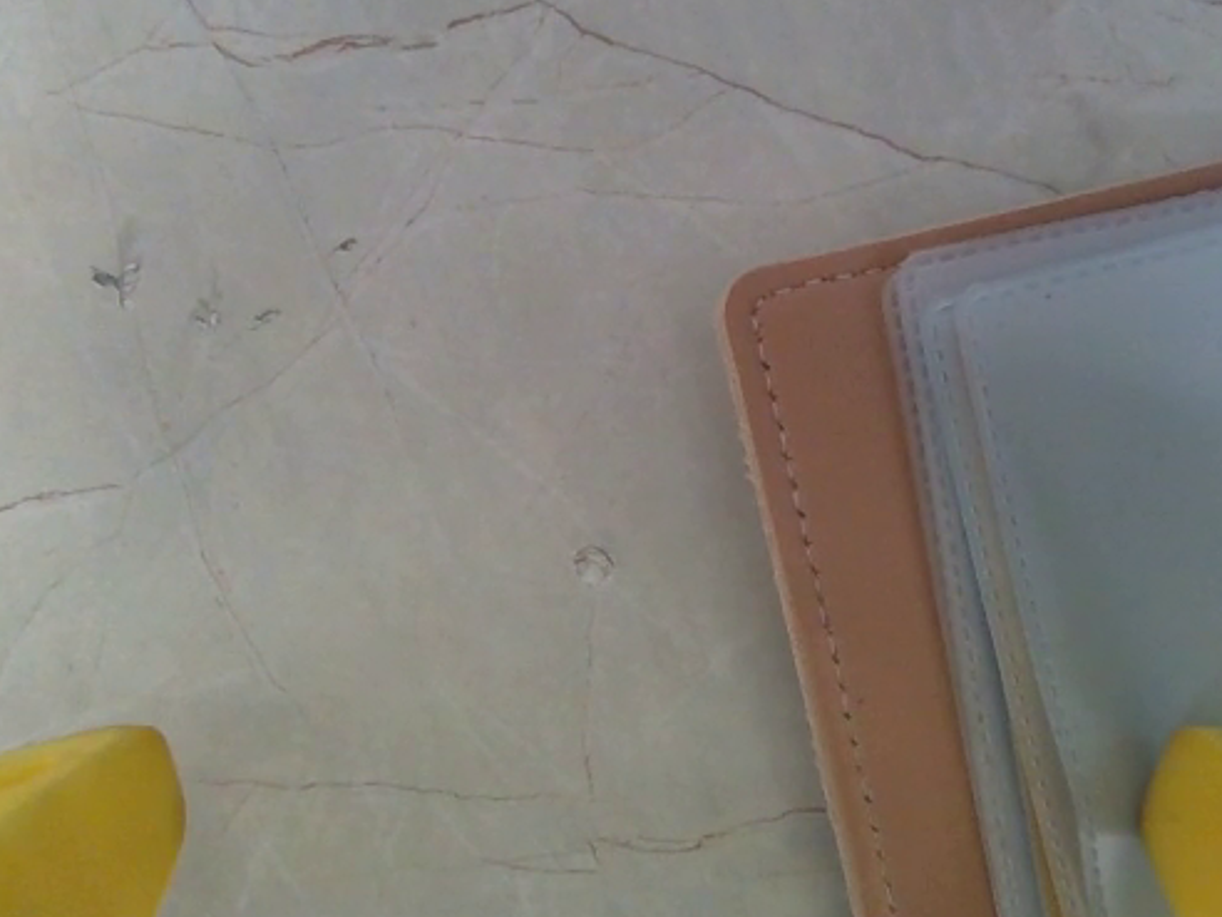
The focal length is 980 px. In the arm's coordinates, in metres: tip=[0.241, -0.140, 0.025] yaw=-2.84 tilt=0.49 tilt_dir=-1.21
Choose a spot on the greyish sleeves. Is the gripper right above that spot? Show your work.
Greyish sleeves: at (1220, 488)
Spot straight below the gripper: (669, 748)
Error right in the picture ≈ 0.054 m
Error up in the picture ≈ 0.027 m
Picture right, in the arm's axes = (cos(yaw), sin(yaw)) = (cos(-2.84), sin(-2.84)) = (-0.955, -0.297)
Picture up, in the arm's axes = (-sin(yaw), cos(yaw)) = (0.297, -0.955)
Move = error right × picture right + error up × picture up = 0.054 × (-0.955, -0.297) + 0.027 × (0.297, -0.955) = (-0.044, -0.042) m
New position = tip + move = (0.241, -0.140) + (-0.044, -0.042) = (0.197, -0.182) m
Distance to move = √((-0.044)² + (-0.042)²) = 0.061 m
Lined up (within 0.02 m)? 0.061 ≥ 0.02, so no
